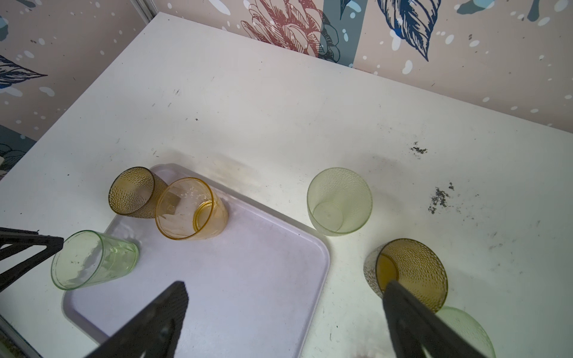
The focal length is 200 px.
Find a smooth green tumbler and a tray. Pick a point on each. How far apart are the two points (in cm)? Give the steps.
Smooth green tumbler: pixel (88, 257), depth: about 33.3 cm
Tray: pixel (253, 274), depth: about 32.7 cm
Gap in the image plane: about 27.7 cm
Depth gap = 33.3 - 32.7 = 0.6 cm
Total distance = sqrt(gap in the image plane^2 + depth gap^2) = sqrt(27.7^2 + 0.6^2) = 27.7 cm
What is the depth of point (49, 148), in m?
0.454
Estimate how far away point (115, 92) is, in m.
0.498
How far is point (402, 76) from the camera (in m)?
0.444
